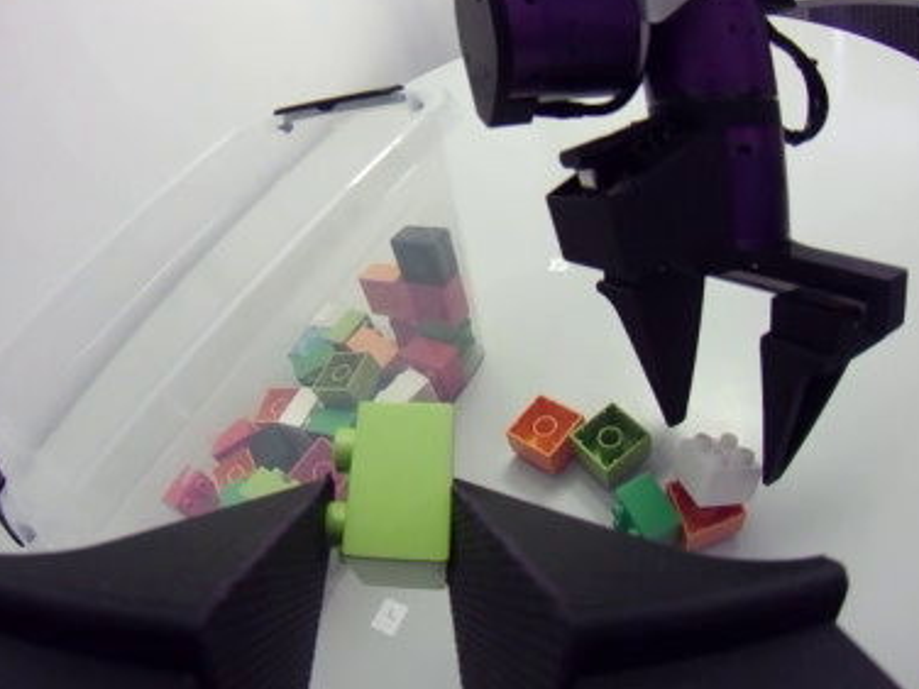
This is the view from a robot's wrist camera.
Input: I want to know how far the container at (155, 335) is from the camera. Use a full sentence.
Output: Relative to the camera, the container at (155, 335) sits at a depth of 33.8 cm.
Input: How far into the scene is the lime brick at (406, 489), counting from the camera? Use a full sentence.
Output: Judging by eye, the lime brick at (406, 489) is 9.9 cm from the camera.
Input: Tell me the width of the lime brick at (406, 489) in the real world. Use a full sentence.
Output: The real width of the lime brick at (406, 489) is roughly 2.0 cm.
